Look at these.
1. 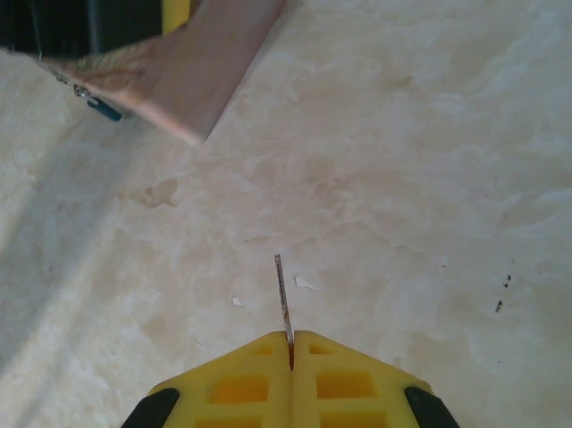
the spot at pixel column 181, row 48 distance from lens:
252 millimetres
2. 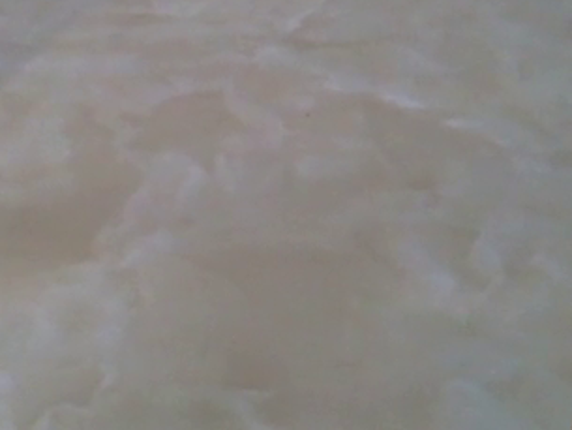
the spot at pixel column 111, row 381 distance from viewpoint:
182 millimetres
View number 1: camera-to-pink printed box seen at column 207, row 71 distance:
279 millimetres
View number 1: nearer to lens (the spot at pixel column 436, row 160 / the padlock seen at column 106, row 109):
The spot at pixel column 436, row 160
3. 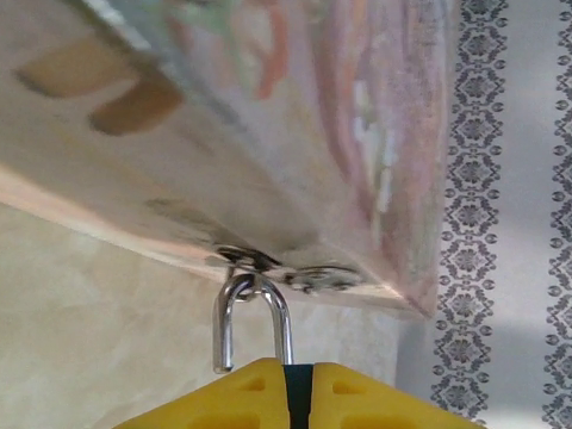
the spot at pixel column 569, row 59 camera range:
597 millimetres
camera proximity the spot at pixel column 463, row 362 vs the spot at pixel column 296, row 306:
The spot at pixel column 296, row 306
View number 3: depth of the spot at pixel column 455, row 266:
625 millimetres
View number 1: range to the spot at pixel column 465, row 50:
228 millimetres
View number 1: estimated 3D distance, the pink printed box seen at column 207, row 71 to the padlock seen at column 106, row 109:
147 millimetres
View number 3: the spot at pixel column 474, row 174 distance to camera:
629 millimetres
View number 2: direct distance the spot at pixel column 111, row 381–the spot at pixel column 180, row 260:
40 millimetres
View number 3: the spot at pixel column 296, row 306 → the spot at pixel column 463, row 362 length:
419 millimetres
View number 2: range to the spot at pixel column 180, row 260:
206 millimetres
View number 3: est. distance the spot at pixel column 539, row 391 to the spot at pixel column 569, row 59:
425 millimetres
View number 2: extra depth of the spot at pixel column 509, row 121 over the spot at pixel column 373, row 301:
44 millimetres
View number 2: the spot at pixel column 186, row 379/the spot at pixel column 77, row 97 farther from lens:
The spot at pixel column 77, row 97
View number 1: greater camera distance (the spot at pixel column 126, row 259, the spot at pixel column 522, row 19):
The spot at pixel column 126, row 259
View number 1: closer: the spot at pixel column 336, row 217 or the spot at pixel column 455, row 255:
The spot at pixel column 455, row 255
